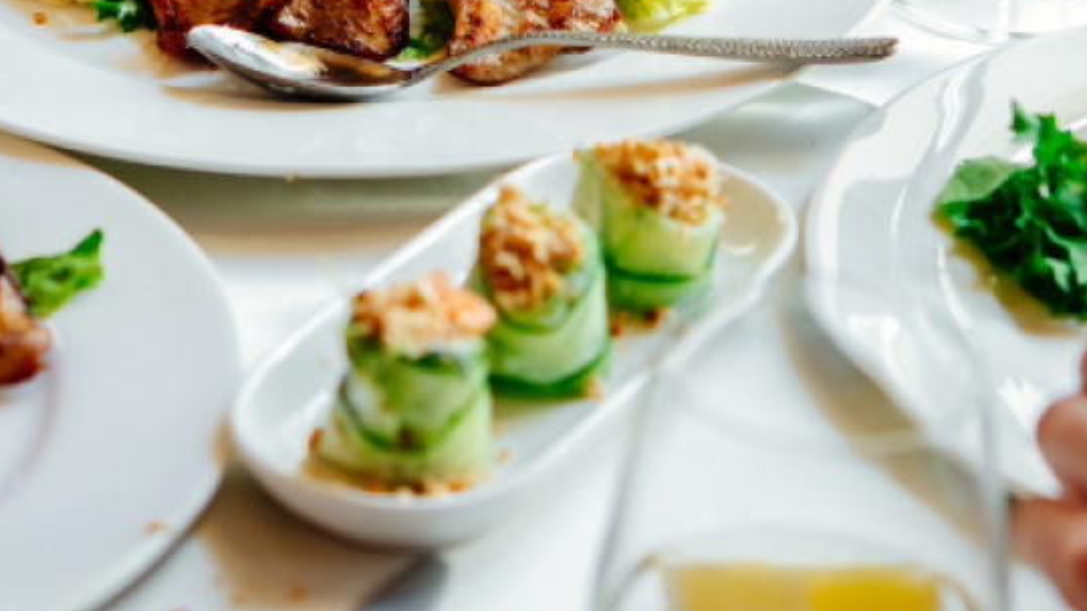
* **larger camera distance the small white bowl @ (521, 422) or the silver spoon:** the silver spoon
* **the silver spoon major axis length:** 171 millimetres
